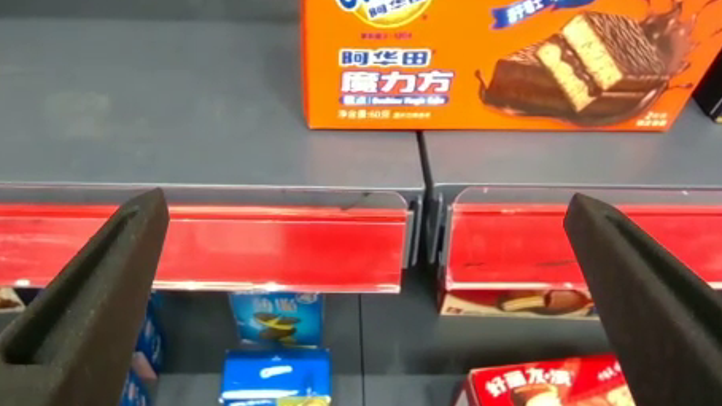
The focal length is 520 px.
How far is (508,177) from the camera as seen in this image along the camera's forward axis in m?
0.24

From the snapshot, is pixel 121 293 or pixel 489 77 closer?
pixel 121 293

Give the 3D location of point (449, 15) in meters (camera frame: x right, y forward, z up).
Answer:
(0.035, 0.215, 0.076)

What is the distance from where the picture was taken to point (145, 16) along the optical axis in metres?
0.32

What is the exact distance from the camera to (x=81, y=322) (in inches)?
3.15

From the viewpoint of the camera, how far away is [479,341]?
0.64 meters

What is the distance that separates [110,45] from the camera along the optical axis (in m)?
0.29

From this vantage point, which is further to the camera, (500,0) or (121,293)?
(500,0)

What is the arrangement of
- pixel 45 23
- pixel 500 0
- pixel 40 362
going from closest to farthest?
pixel 40 362 → pixel 500 0 → pixel 45 23

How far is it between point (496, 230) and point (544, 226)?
2.1 centimetres

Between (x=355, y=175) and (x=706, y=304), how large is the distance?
161 mm

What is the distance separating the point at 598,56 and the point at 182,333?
0.54 m

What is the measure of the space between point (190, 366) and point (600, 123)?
50.8 centimetres

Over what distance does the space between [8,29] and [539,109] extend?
304 millimetres

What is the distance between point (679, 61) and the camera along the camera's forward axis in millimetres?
237

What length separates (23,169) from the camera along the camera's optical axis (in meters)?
0.23

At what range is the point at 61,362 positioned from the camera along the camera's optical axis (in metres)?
0.07

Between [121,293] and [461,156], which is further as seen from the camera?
[461,156]

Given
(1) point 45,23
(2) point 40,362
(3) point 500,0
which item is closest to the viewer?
(2) point 40,362

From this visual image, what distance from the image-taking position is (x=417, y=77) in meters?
0.23

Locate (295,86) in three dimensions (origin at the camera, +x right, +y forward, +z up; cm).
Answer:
(-3.5, 27.7, 6.1)

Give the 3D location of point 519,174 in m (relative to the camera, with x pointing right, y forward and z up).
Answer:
(0.072, 0.242, 0.013)

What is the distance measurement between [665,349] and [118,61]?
0.950 feet
